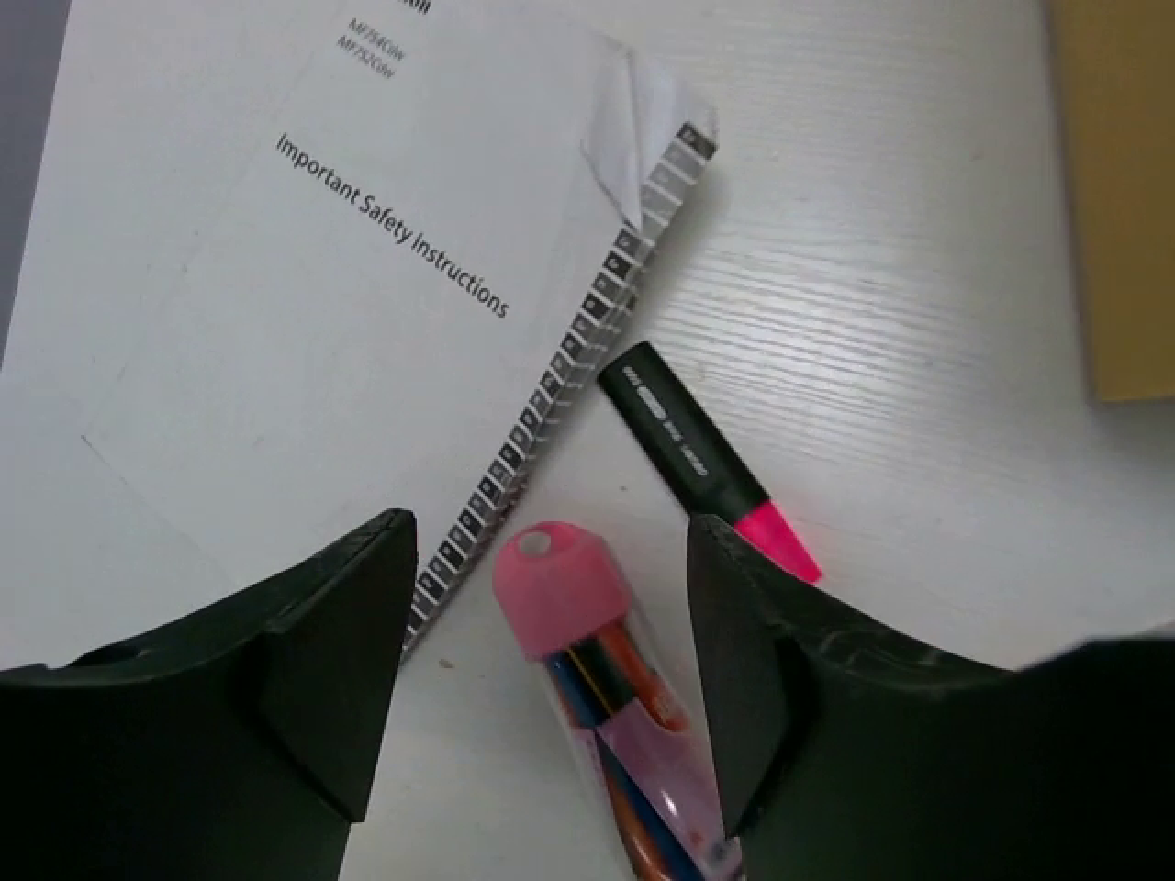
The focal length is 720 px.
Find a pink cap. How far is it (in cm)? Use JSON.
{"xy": [560, 586], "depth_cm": 24.0}
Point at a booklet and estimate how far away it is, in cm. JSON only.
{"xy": [401, 298], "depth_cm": 29.5}
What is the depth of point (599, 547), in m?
0.251
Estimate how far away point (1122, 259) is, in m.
0.214
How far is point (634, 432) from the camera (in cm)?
26.7
